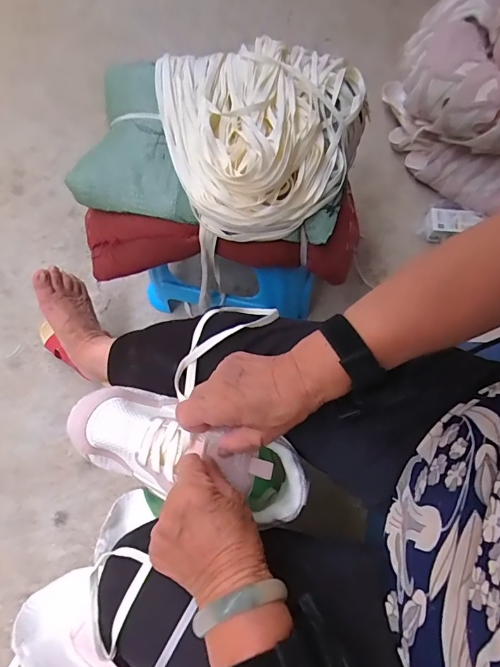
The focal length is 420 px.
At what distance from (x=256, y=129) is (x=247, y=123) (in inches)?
0.75

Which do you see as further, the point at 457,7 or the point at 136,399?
the point at 457,7

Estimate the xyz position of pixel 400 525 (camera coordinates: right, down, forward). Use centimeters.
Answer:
(12.0, 15.4, 33.5)

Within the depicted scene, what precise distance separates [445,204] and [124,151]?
2.200ft

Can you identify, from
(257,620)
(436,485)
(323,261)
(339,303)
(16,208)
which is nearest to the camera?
(257,620)

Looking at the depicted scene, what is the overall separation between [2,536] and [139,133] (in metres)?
0.658

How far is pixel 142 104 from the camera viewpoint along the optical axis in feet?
1.856

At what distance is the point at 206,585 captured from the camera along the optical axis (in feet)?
0.943

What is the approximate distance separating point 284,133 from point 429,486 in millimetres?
402

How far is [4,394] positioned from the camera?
769 millimetres

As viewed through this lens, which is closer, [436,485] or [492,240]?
[492,240]

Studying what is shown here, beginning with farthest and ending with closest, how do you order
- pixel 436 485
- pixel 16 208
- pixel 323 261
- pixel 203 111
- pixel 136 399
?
1. pixel 16 208
2. pixel 323 261
3. pixel 203 111
4. pixel 136 399
5. pixel 436 485

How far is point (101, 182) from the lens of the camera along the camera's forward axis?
20.67 inches

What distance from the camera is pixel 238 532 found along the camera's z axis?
298 millimetres

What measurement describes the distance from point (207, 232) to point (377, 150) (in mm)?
650

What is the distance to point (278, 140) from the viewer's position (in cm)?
47.8

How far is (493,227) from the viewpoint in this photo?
0.904ft

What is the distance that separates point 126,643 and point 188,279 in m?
0.500

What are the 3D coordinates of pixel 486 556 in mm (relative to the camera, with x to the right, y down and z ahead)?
(136, 129, 241)

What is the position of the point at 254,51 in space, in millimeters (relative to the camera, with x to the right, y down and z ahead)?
(6, -365, 551)

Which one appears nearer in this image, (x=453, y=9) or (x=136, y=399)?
(x=136, y=399)

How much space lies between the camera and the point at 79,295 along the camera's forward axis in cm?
69.6

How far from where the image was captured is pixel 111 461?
1.338ft
